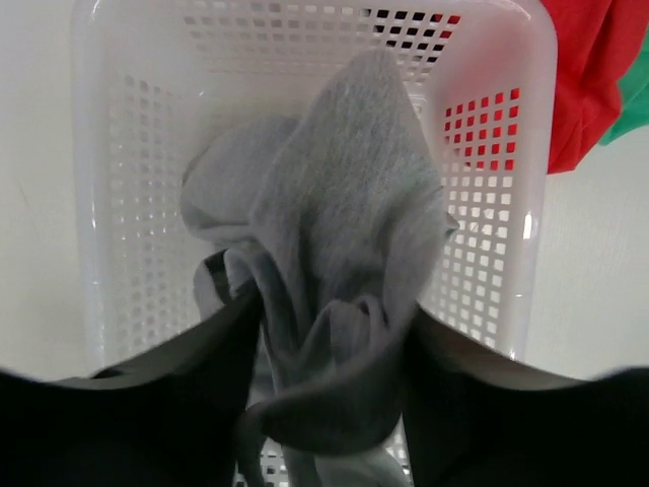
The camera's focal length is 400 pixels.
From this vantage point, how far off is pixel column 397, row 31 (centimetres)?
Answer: 24.5 cm or so.
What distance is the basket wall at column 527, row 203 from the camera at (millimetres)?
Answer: 231 mm or so.
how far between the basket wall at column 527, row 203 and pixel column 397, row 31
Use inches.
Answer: Around 5.2 in.
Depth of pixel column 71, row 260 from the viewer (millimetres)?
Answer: The depth is 329 mm.
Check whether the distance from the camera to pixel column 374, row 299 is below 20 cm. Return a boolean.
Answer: true
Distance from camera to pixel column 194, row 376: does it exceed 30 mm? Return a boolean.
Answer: true
